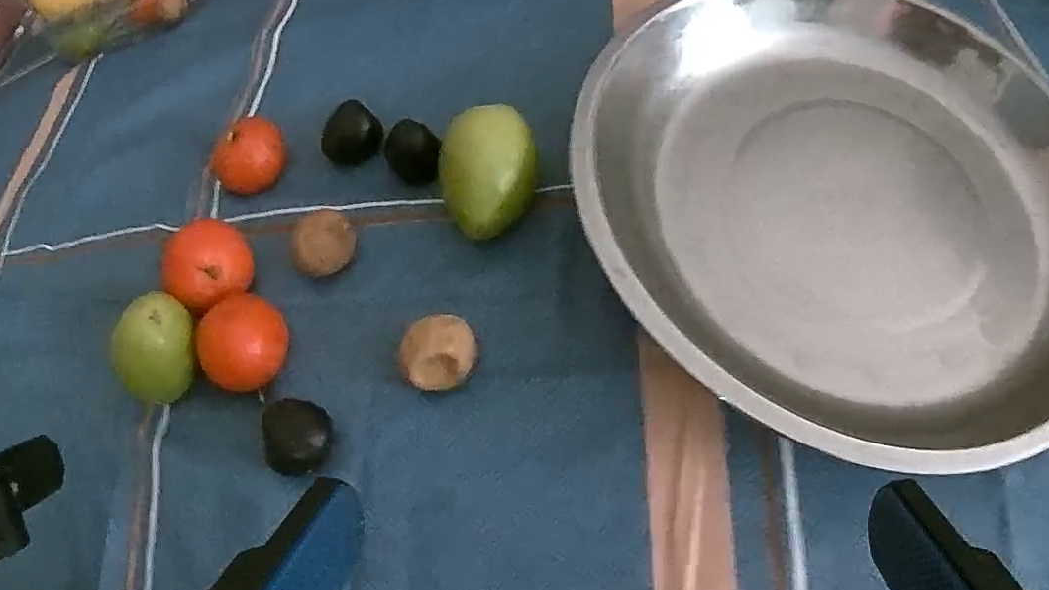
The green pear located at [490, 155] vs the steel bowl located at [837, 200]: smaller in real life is the green pear.
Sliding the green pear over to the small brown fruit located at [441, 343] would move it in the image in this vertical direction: down.
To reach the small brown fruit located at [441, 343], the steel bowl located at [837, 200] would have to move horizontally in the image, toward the left.
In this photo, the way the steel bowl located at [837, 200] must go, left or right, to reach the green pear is left.
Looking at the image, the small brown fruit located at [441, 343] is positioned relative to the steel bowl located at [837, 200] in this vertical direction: down.
